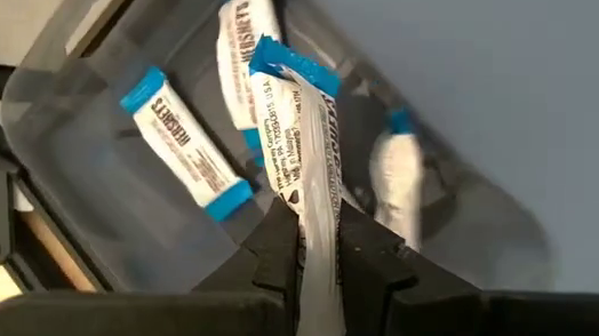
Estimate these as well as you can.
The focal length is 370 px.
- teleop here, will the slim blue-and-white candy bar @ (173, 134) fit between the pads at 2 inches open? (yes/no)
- yes
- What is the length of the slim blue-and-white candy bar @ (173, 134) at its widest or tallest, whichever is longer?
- Roughly 3.5 inches at its longest.
